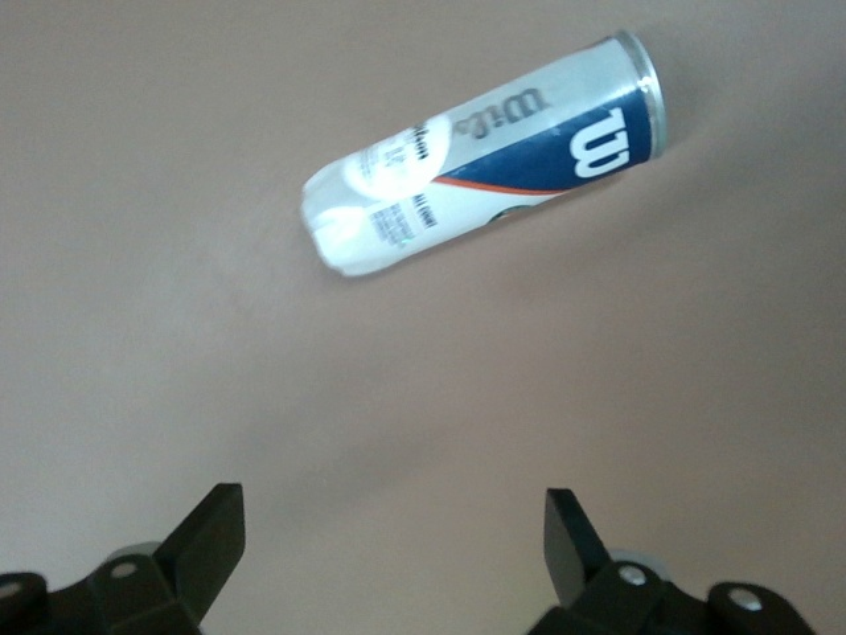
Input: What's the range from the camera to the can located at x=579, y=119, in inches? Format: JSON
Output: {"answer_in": 10.9}
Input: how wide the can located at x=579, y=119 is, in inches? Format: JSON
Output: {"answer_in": 2.7}
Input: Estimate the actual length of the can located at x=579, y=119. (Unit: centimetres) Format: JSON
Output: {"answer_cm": 21.1}
